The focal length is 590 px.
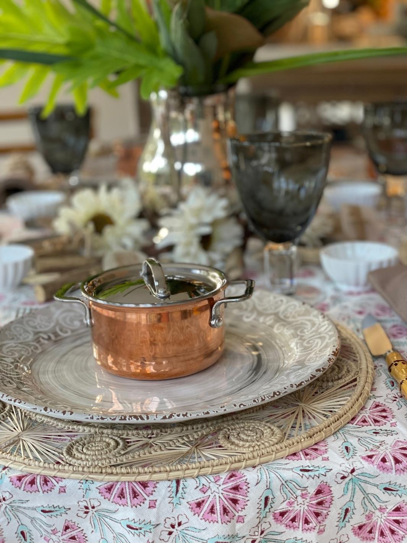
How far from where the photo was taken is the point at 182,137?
788mm

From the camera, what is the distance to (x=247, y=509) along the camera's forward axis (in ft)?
1.09

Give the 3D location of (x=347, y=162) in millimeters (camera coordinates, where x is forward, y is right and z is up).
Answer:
(1504, 364, 275)

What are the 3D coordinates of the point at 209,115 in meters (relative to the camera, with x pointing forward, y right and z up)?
(0.79, 0.01, 0.21)

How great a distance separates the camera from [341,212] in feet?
2.74

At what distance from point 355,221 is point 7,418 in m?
0.55

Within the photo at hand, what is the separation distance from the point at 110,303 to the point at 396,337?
0.86 feet

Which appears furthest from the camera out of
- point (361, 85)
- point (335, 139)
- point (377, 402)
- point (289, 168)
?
point (361, 85)

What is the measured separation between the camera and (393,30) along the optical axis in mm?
3436

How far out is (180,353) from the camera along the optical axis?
0.41 metres

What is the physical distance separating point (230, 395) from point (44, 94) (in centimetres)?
358

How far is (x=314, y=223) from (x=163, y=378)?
1.41 ft

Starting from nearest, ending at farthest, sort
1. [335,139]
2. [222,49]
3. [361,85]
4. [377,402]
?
[377,402], [222,49], [335,139], [361,85]

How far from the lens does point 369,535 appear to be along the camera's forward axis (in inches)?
13.7

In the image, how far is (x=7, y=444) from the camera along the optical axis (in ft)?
1.18

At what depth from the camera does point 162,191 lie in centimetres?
81

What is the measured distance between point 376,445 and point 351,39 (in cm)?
359

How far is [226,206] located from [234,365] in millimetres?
354

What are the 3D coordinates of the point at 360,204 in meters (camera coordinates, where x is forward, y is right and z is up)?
(1.03, 0.27, 0.12)

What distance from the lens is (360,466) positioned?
345mm

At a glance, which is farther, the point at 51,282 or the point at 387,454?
the point at 51,282

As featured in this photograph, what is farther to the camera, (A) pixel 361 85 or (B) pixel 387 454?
(A) pixel 361 85
